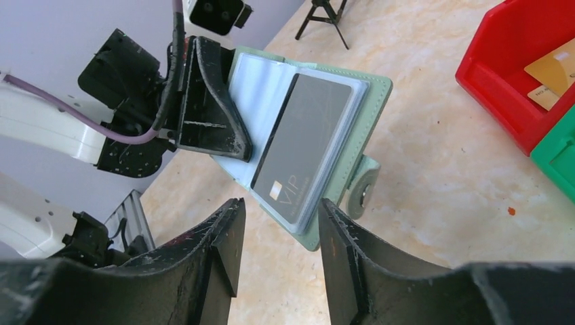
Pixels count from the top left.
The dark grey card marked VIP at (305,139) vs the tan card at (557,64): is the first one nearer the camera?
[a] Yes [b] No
a
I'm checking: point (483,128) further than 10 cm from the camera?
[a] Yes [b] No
a
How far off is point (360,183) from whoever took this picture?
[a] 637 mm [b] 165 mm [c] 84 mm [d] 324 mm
b
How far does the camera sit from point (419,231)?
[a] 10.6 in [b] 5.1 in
a
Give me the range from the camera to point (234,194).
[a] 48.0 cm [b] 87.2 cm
a
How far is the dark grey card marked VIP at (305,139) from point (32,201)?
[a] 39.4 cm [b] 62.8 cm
a
